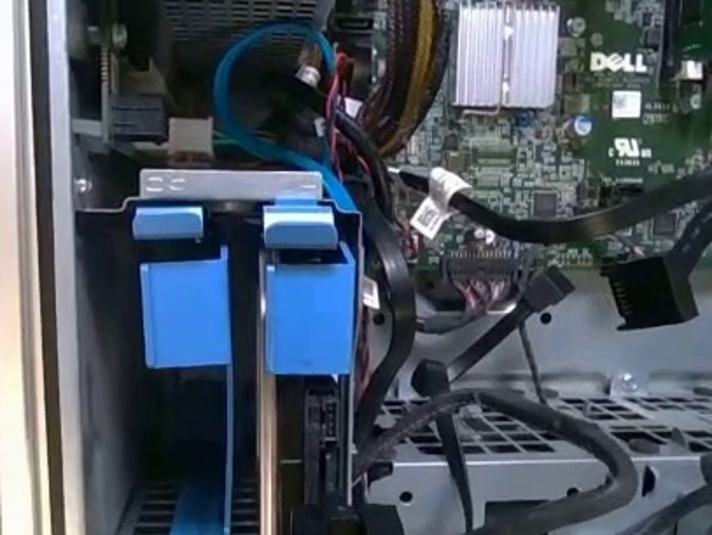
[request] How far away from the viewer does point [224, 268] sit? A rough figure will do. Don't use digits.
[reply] Seventeen centimetres
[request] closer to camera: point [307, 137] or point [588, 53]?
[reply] Point [307, 137]
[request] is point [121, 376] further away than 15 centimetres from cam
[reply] Yes
